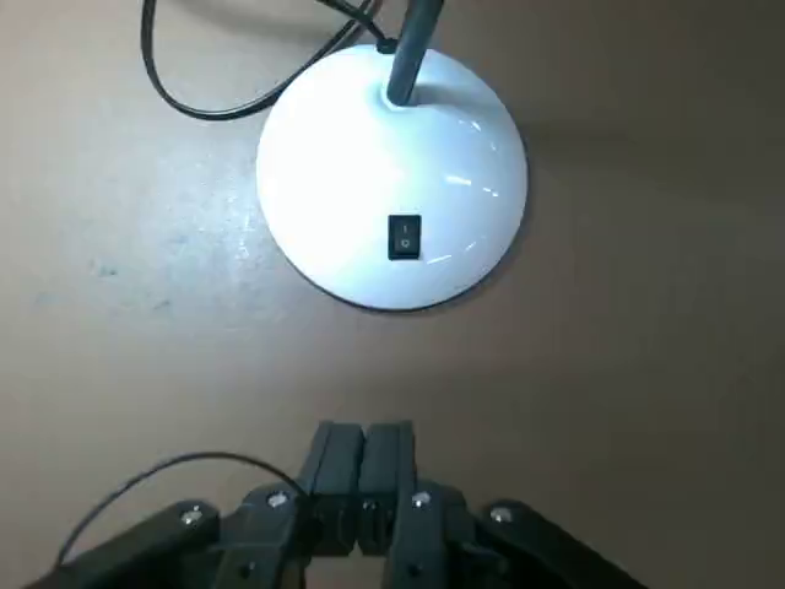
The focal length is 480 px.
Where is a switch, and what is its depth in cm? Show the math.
Position in the image: (404, 237)
Endpoints: (404, 215), (404, 259)
Apparent size = 259 - 215 = 44 px
Actual size ≈ 2.0 cm
Distance from the camera = focal length × actual size / apparent size = 480 × 2.0 / 44 = 21.8 cm
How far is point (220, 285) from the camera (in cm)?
23.9
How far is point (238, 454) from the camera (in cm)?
23.4
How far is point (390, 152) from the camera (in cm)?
23.4
